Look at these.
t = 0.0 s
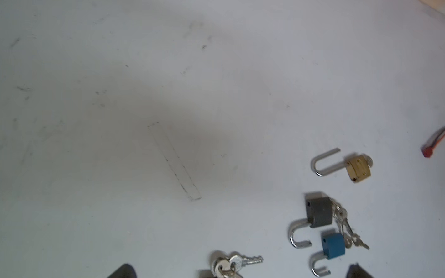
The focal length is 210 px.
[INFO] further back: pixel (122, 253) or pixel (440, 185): Pixel (440, 185)
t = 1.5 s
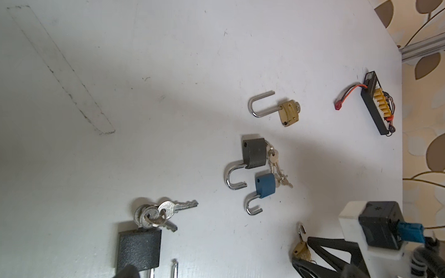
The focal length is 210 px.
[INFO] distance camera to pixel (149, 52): 20 cm
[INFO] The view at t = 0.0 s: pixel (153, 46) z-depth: 26 cm
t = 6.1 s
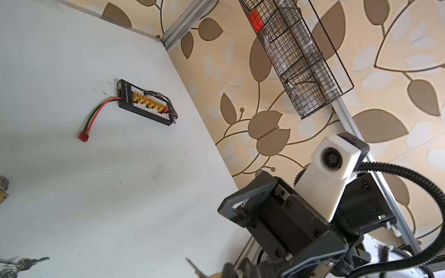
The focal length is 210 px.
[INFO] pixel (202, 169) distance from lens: 63 cm
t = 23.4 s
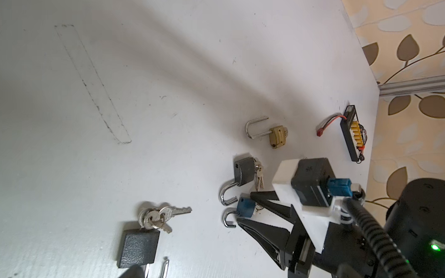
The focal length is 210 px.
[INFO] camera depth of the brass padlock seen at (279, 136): 32 cm
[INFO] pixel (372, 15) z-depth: 54 cm
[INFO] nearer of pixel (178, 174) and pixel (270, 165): Pixel (178, 174)
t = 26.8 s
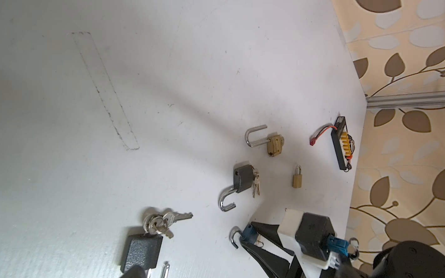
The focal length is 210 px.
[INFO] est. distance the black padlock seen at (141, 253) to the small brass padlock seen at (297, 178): 30 cm
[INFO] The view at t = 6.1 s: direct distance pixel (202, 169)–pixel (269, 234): 42 cm
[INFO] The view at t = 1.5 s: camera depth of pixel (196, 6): 23 cm
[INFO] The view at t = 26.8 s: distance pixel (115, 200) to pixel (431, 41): 78 cm
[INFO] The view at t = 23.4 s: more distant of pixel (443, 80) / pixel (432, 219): Pixel (443, 80)
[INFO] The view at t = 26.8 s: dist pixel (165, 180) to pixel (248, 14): 23 cm
